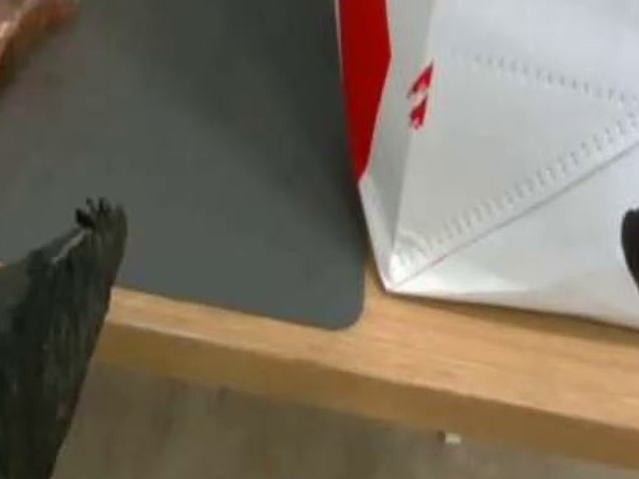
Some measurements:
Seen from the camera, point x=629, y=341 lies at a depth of 12.1 inches.
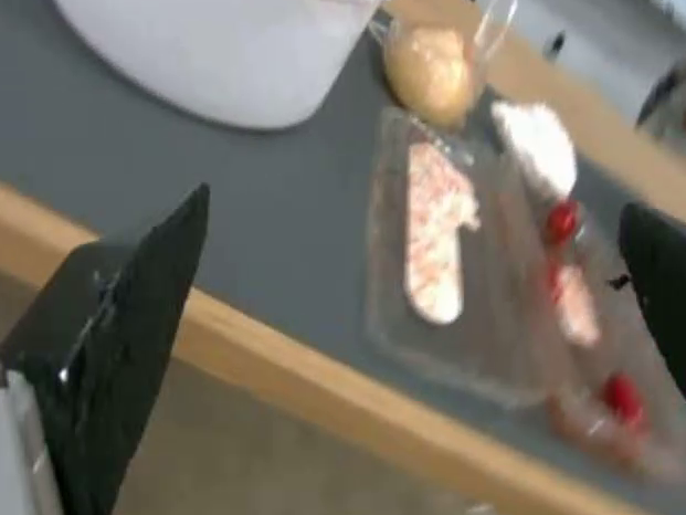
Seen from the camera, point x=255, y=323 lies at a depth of 10.3 inches.
